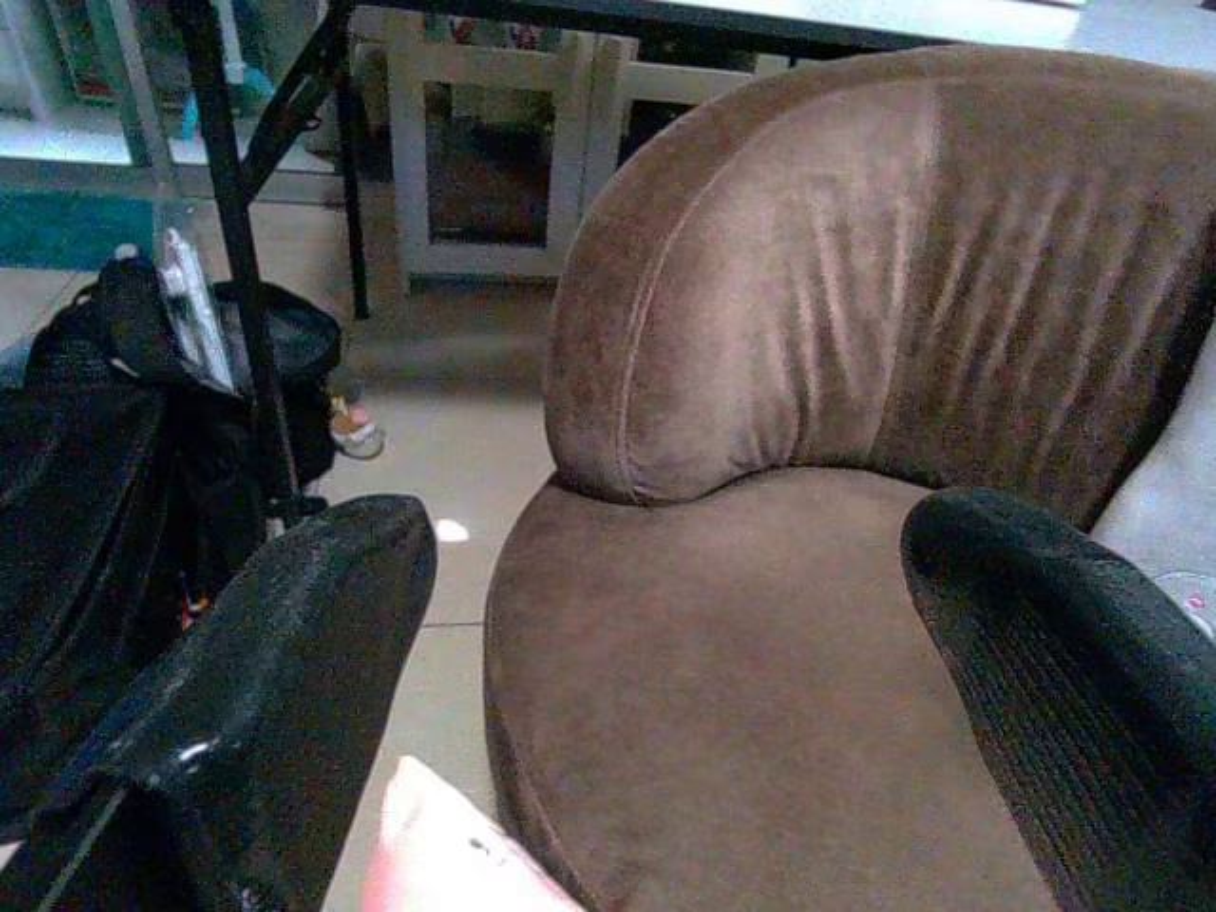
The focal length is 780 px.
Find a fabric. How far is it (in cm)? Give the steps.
Pixel: (922, 266)
Edge pixels: (874, 469), (894, 55)
Size in the image = √((894 − 874)² + (469 − 55)²) = 414 px
Actual size ≈ 37.2 cm
Depth = focal length × actual size / size in the image = 780 × 37.2 / 414 = 70.1 cm
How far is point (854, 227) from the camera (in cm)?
64.8
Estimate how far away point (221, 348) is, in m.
1.041
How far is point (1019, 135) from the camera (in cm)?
65.2
